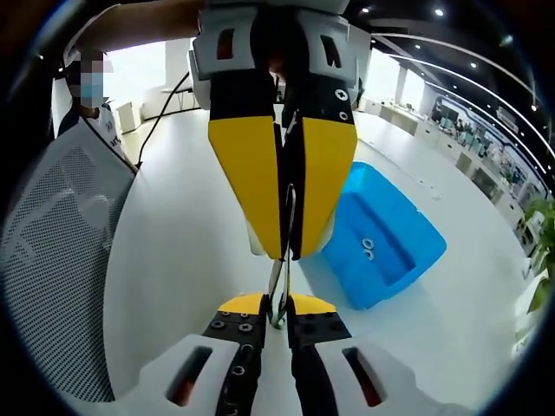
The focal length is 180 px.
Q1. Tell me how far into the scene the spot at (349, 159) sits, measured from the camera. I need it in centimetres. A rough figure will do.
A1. 6 centimetres.

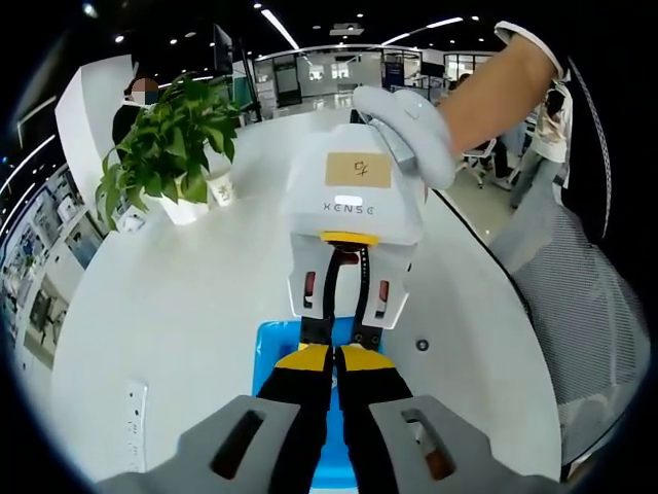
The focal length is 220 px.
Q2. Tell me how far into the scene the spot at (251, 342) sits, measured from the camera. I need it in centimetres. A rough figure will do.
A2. 24 centimetres.

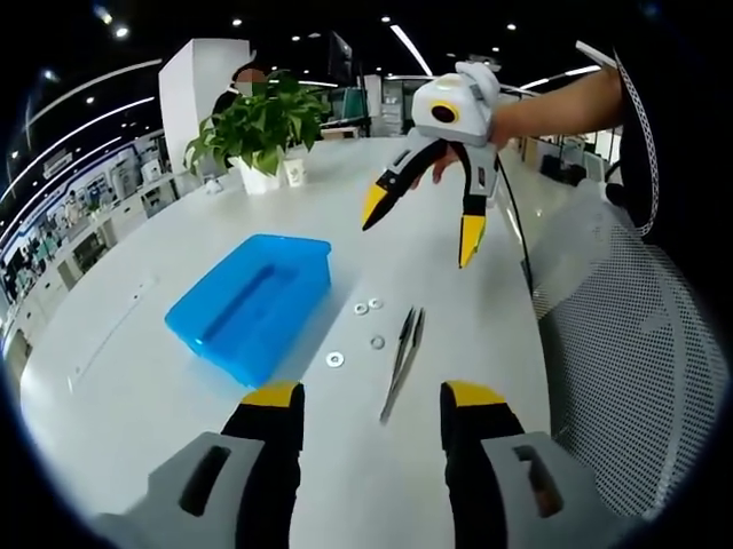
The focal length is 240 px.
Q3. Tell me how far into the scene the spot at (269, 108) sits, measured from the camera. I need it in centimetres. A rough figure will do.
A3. 42 centimetres.

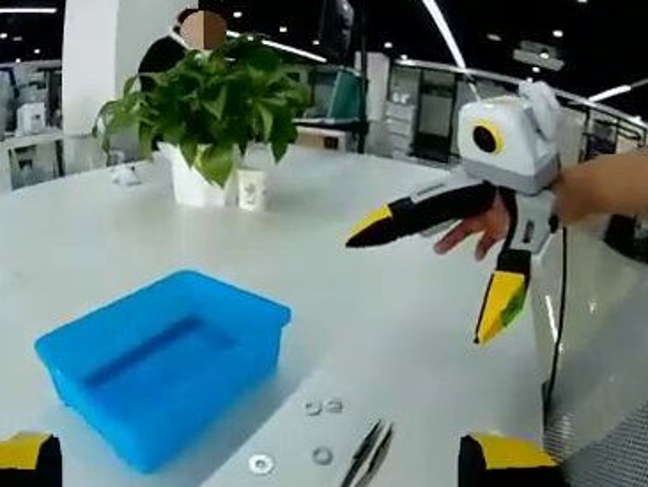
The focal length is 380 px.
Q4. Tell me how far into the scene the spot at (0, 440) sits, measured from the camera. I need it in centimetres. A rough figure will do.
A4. 16 centimetres.

